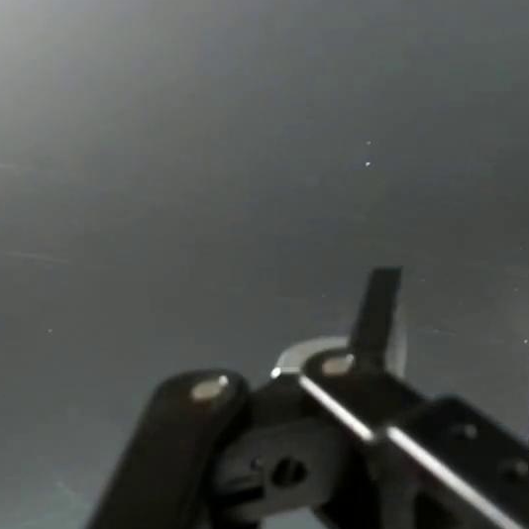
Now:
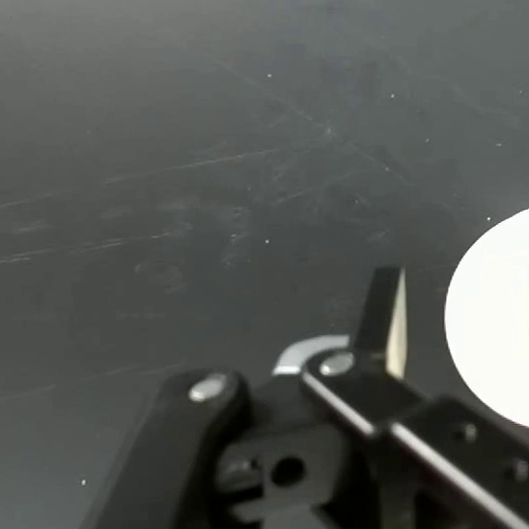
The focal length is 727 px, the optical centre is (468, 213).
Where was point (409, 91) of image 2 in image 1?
[434, 273]
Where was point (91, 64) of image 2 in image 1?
[185, 328]
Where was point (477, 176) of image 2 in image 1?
[507, 315]
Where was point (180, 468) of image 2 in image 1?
on the gripper
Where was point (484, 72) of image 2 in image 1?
[488, 242]
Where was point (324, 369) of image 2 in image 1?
on the gripper
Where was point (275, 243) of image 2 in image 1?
hidden
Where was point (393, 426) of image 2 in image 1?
on the gripper
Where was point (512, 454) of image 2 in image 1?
on the gripper
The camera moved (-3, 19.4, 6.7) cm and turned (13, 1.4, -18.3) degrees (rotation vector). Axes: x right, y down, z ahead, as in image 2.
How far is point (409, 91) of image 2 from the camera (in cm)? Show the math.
In image 1: (434, 273)
Lens distortion: small
Corrected for the turn = (434, 273) rotated by (-13, -1.4, 18.3) degrees = (370, 425)
Shift in y = 425 - 91 = 334 px
Pixels from centre = 425 - 213 = 212 px
Depth = (focal length * move down - pixels from centre * move ahead) / shift = (727 * 19.4 - 212 * 6.7) / 334 = (14103.8 - 1420.4) / 334 = 12683.4 / 334 = 38.0 cm
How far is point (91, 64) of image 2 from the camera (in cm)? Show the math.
In image 1: (185, 328)
Lens distortion: small
Corrected for the turn = (185, 328) rotated by (-13, -1.4, 18.3) degrees = (100, 399)
Shift in y = 399 - 64 = 335 px
Pixels from centre = 399 - 213 = 186 px
Depth = (focal length * move down - pixels from centre * move ahead) / shift = (727 * 19.4 - 186 * 6.7) / 335 = (14103.8 - 1246.2) / 335 = 12857.6 / 335 = 38.4 cm
